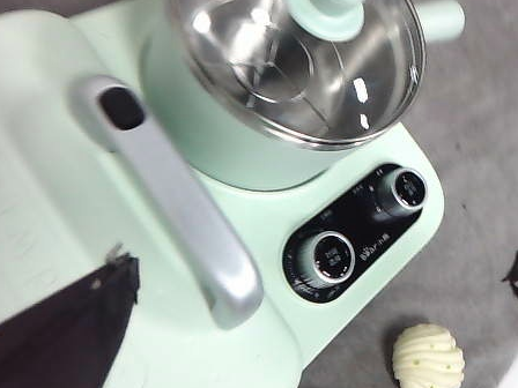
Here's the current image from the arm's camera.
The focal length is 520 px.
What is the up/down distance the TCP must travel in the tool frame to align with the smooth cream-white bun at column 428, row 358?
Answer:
down: 21.4 cm
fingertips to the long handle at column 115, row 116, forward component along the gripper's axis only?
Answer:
13.1 cm
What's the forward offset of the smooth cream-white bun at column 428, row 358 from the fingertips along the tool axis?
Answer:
20.3 cm
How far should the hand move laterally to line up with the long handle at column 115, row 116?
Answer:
left: 10.1 cm
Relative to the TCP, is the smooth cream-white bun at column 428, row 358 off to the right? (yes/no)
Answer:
yes
